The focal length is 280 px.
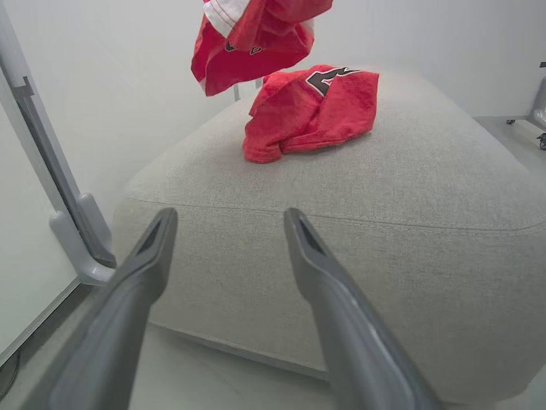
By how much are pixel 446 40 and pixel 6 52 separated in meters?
1.383

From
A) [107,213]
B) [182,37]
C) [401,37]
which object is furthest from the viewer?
[401,37]

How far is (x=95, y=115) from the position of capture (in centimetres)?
61.3

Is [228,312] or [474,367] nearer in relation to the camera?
[474,367]

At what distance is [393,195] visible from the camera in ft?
0.964

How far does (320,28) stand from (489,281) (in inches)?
46.18

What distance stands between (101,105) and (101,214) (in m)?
0.270

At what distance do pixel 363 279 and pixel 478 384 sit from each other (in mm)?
174

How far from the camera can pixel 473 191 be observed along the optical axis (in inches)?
11.26

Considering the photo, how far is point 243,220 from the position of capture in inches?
12.40

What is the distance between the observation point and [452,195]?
0.286m

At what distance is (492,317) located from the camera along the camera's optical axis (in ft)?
0.877

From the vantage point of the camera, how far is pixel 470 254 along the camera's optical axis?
0.262 metres

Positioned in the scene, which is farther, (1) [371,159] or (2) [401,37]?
(2) [401,37]

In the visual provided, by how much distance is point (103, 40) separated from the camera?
607mm

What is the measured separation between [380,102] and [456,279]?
13.26 inches

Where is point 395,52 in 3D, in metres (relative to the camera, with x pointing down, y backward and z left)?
(-0.615, -1.153, -0.494)

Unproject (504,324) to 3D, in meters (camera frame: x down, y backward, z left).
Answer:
(0.107, -0.267, -0.207)

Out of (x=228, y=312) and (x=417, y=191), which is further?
(x=228, y=312)

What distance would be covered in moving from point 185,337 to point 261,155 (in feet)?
1.176

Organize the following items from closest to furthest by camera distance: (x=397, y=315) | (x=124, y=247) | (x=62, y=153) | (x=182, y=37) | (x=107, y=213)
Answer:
(x=397, y=315), (x=124, y=247), (x=62, y=153), (x=107, y=213), (x=182, y=37)

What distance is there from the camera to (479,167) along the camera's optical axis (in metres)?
0.312

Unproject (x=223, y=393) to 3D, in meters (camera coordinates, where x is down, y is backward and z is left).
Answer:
(0.317, -0.464, 0.083)
